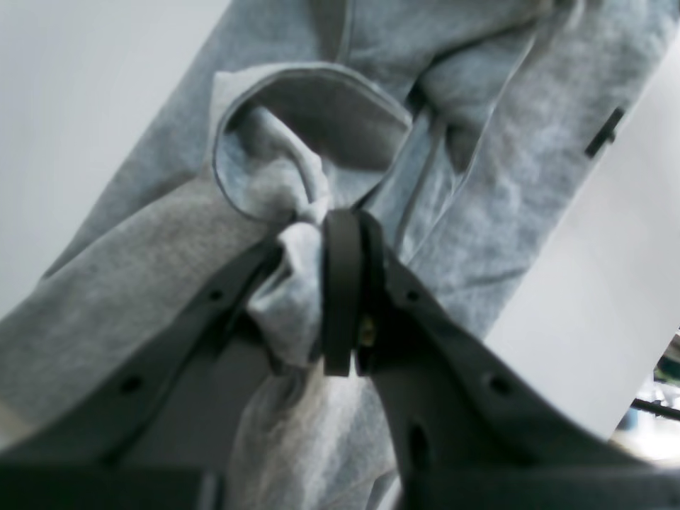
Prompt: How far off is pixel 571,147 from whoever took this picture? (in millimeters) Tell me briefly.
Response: Roughly 235 millimeters.

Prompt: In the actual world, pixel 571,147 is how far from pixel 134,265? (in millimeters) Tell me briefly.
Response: It comes to 246 millimeters.

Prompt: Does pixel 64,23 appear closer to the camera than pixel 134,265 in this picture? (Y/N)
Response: N.

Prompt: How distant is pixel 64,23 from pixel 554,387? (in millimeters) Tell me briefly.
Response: They're about 333 millimeters apart.

